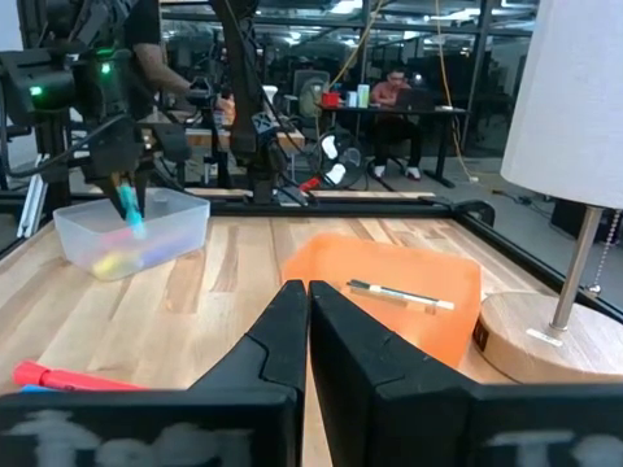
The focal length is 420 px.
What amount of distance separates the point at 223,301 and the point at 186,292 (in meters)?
0.05

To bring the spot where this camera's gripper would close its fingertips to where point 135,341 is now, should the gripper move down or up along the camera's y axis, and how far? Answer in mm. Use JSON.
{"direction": "down", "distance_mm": 87}

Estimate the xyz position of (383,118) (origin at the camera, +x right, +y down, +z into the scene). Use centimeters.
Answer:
(69.7, -112.9, 422.5)

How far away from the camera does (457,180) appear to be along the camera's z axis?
4.44 metres

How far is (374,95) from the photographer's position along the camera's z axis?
13.152 ft

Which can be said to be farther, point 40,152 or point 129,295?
point 40,152

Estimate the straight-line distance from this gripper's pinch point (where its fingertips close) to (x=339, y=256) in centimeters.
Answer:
40.8

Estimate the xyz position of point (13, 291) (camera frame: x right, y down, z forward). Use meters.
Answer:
(-0.345, 0.067, 0.459)

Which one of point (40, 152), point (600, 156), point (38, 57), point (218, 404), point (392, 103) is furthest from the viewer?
point (392, 103)

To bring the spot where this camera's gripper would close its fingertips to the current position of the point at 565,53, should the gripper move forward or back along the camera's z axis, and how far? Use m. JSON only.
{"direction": "forward", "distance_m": 0.211}

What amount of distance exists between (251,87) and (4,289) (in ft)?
1.47

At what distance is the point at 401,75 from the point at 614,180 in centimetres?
401.4

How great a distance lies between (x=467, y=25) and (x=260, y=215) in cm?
419.5

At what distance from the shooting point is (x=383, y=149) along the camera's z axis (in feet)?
14.09

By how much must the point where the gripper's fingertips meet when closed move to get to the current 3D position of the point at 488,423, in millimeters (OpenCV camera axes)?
(14, -2, -72)

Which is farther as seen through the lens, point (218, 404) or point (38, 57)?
point (38, 57)

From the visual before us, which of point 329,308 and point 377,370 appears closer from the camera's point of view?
point 377,370

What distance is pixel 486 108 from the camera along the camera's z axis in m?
4.44

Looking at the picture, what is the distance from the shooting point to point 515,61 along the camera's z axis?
433.8 centimetres

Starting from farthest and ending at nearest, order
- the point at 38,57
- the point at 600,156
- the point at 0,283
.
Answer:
1. the point at 0,283
2. the point at 38,57
3. the point at 600,156

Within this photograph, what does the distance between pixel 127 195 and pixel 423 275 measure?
1.217ft

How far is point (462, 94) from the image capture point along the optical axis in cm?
431.1

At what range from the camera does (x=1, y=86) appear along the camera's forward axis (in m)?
0.41

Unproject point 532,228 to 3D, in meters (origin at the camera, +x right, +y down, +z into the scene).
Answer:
(1.718, -0.036, 3.445)

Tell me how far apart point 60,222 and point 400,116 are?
401.6cm

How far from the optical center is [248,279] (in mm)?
534

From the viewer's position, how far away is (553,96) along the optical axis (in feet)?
1.08
